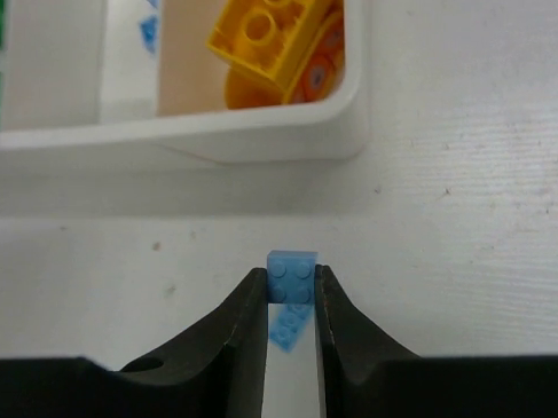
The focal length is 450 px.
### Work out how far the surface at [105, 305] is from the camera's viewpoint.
27.2 centimeters

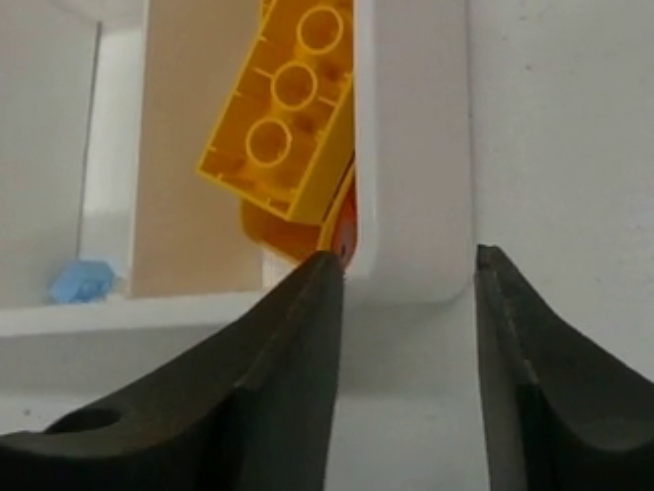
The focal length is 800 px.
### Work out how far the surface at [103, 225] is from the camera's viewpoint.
32.4 centimeters

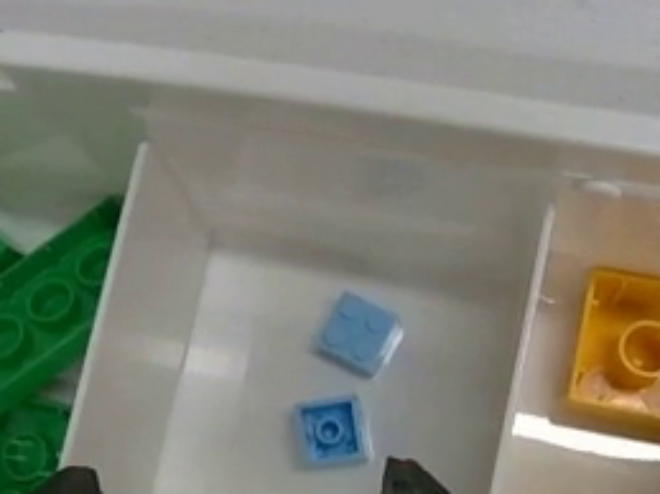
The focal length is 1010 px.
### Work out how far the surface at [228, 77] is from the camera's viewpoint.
18.9 centimeters

